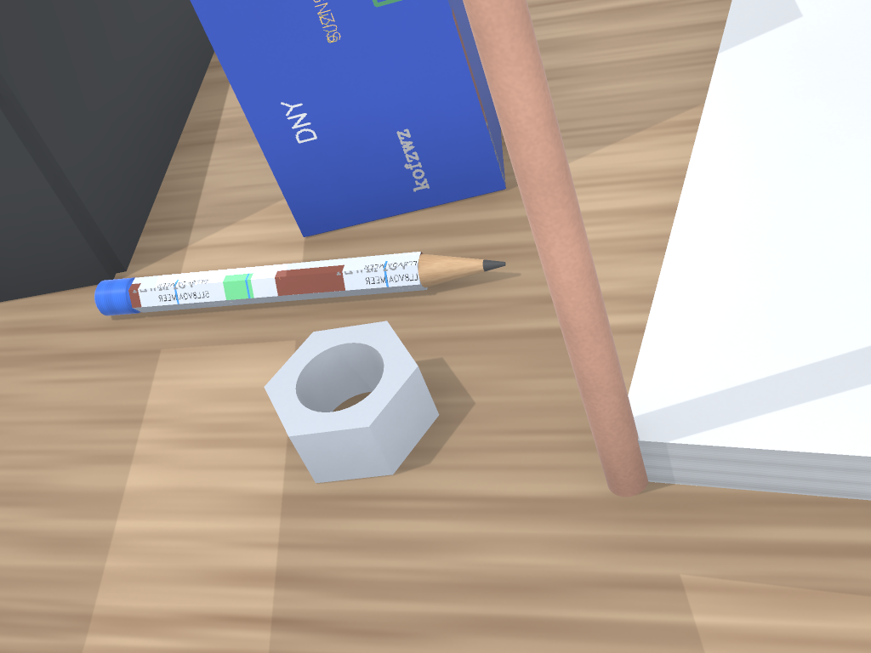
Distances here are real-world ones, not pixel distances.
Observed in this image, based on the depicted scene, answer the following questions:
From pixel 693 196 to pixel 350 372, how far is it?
0.09 metres

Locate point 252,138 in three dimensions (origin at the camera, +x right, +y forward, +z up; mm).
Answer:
(-61, 373, 62)

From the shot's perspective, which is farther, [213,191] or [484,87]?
[213,191]

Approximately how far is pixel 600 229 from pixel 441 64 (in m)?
0.06

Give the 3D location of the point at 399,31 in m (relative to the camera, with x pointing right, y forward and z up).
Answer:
(-0.009, 0.279, 0.073)

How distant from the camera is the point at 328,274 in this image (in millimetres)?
294

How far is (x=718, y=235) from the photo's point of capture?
256 millimetres

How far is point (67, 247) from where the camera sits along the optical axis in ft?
1.07

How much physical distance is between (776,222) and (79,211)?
19.1cm

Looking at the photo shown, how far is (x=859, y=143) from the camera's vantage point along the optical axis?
10.43 inches

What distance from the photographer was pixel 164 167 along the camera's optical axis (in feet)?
1.22

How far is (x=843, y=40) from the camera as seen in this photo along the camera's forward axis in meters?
0.29

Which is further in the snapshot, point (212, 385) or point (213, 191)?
point (213, 191)

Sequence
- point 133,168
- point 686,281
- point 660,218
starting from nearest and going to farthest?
point 686,281
point 660,218
point 133,168

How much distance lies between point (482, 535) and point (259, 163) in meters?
0.17

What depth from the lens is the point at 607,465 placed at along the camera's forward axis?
0.734ft

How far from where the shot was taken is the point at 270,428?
0.895 ft
